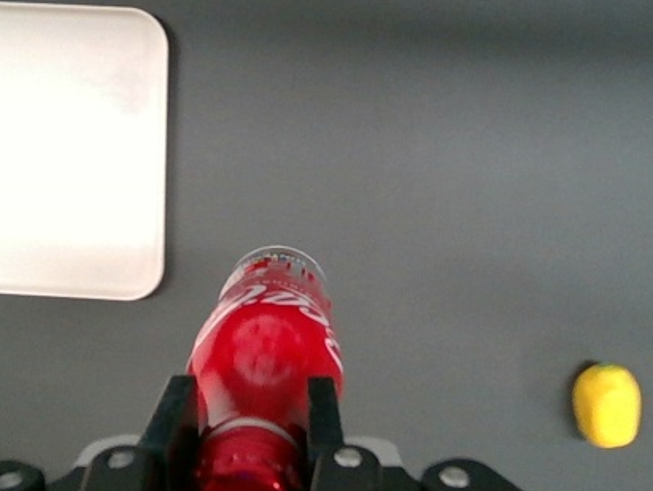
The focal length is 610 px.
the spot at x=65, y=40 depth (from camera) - 52.1 centimetres
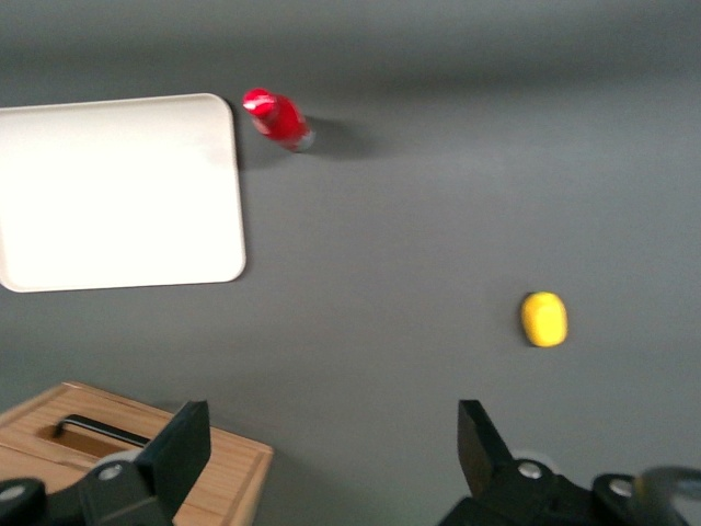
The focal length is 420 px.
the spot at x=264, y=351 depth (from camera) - 63.9 centimetres
